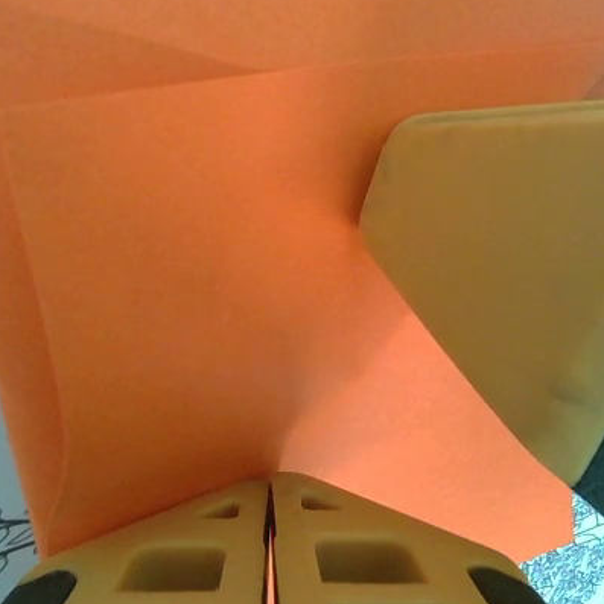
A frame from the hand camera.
Measure the sideways offset of the folded orange paper at (189, 267) from the jaws. Answer in centimetres. Return JSON. Count right as positive. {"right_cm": -1.0}
What vertical offset, in the gripper frame, lies between the folded orange paper at (189, 267) and the gripper's approach axis in centimetres? Return JSON. Positive means up. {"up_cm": 4.3}
